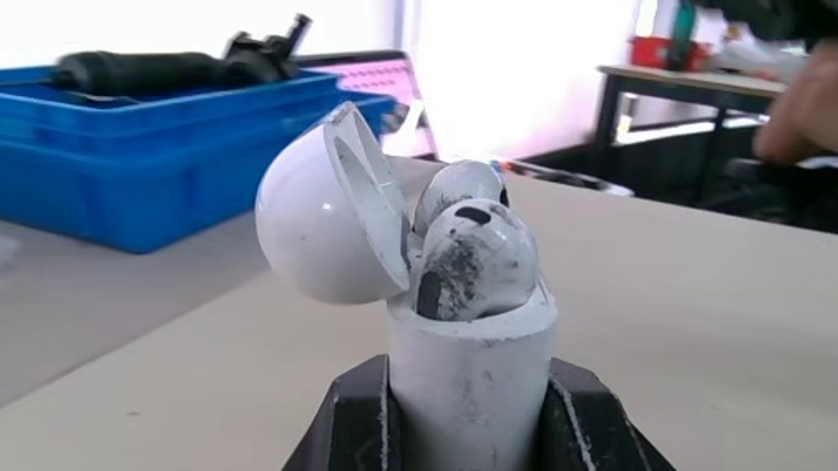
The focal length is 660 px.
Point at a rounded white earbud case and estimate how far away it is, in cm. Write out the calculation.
Pixel: (468, 301)
Edges: (321, 121), (529, 451)
Size in pixels = sqrt((529 - 321)^2 + (451 - 121)^2) = 390 px
True size ≈ 4.5 cm
Distance = focal length * true size / size in pixels = 660 * 4.5 / 390 = 7.6 cm
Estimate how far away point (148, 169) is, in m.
0.365
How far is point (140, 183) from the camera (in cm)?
36.9
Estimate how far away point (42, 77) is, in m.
0.492
